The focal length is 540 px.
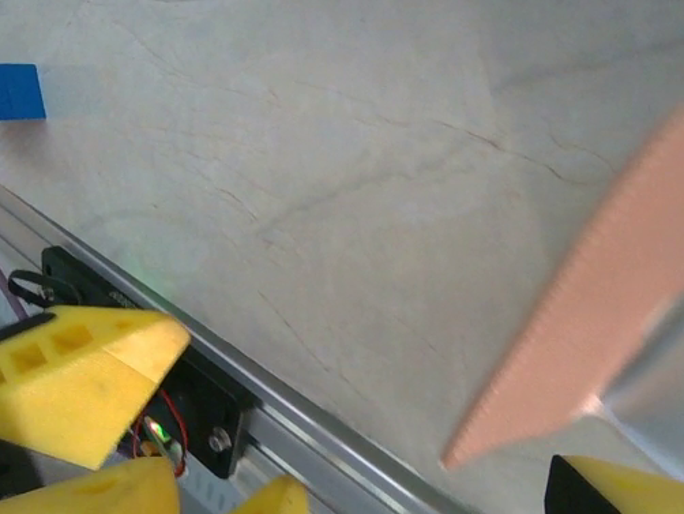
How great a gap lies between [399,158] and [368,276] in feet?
0.173

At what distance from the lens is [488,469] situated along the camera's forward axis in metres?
0.221

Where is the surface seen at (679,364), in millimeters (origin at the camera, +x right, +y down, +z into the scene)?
(109, 35, 168)

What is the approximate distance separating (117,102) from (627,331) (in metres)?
0.273

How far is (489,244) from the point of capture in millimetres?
196

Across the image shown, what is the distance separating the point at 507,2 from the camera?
0.172m

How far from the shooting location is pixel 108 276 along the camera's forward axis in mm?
354

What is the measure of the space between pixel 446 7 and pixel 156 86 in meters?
0.160

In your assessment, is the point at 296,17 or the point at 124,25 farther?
the point at 124,25

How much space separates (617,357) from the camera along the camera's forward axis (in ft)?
0.582

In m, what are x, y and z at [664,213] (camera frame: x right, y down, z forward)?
(0.095, -0.013, 0.156)

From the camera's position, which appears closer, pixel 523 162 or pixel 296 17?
pixel 523 162

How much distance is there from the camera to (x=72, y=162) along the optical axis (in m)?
0.341

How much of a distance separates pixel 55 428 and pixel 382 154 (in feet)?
0.480

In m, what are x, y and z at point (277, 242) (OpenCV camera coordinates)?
(-0.031, -0.007, 0.257)

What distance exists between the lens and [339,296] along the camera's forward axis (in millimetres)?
243

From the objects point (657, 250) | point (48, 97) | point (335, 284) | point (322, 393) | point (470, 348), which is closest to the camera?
point (657, 250)

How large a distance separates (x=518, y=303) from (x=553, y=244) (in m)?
0.026

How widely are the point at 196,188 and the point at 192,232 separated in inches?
0.99

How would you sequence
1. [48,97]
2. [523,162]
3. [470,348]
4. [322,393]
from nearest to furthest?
[523,162] < [470,348] < [322,393] < [48,97]

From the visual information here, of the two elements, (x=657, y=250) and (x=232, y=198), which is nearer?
(x=657, y=250)

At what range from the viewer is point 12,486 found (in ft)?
0.519

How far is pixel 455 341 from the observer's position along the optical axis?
8.43 inches
